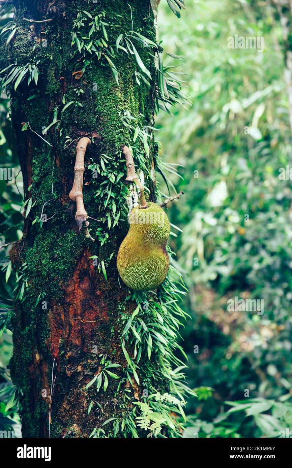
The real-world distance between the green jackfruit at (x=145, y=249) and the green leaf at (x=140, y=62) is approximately 58 centimetres.
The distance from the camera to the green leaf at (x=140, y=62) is 181 centimetres.
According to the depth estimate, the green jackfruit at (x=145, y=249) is 175 centimetres from the camera.
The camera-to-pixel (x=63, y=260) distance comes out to 177 centimetres.
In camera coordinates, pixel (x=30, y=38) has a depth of 183 centimetres.
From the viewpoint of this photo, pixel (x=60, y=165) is 179 centimetres away.
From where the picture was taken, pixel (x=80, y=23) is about 176 centimetres away.
